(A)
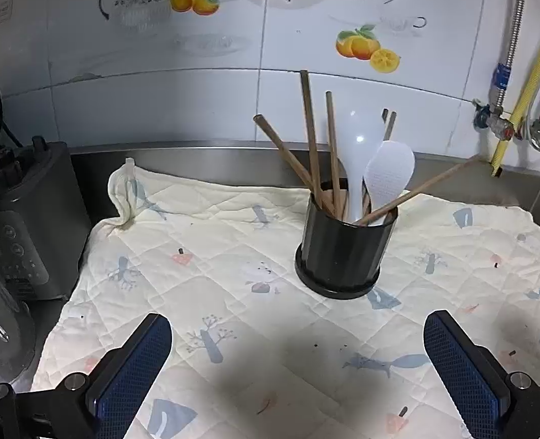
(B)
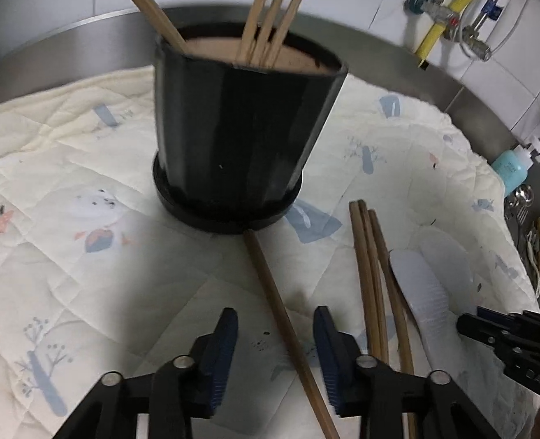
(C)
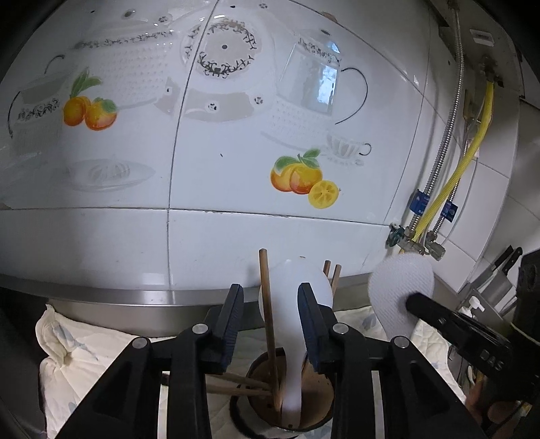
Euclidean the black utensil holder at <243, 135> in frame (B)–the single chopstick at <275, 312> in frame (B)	9.8 centimeters
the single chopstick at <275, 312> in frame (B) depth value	14.1 centimeters
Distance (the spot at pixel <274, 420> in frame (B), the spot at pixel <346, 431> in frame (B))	4.6 centimeters
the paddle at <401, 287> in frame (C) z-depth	15.5 centimeters
